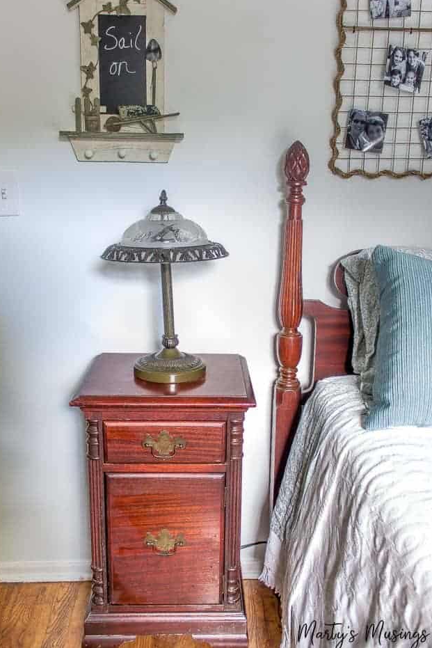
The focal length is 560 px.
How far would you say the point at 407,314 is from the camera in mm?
1211

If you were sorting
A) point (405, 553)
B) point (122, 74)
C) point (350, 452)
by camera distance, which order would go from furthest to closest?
point (122, 74)
point (350, 452)
point (405, 553)

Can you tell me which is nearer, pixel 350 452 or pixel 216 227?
pixel 350 452

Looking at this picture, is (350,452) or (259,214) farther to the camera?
(259,214)

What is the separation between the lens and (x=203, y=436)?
1.27m

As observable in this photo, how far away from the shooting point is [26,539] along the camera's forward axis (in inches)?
68.1

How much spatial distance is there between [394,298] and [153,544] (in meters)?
0.79

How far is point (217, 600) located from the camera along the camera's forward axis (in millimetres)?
1359

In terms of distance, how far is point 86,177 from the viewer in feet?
5.03

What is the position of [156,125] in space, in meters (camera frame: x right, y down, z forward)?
(-0.16, -0.53, 1.50)

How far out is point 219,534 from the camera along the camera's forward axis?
1.32m

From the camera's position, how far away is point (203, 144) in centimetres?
152

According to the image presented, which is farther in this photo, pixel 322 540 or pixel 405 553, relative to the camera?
pixel 322 540

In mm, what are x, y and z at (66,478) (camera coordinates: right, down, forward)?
(-450, 464, 1701)

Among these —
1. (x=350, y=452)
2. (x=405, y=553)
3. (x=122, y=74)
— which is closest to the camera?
(x=405, y=553)

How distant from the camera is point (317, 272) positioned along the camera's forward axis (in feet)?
5.28

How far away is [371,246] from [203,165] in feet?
1.72

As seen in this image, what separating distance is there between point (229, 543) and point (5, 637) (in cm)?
69

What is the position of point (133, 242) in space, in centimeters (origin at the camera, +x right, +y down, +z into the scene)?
(-19, -19, 129)

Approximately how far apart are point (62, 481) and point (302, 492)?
2.47 ft

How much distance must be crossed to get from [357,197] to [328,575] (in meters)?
0.97

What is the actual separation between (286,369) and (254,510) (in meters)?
0.48

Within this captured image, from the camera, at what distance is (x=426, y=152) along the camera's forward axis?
1.54 metres
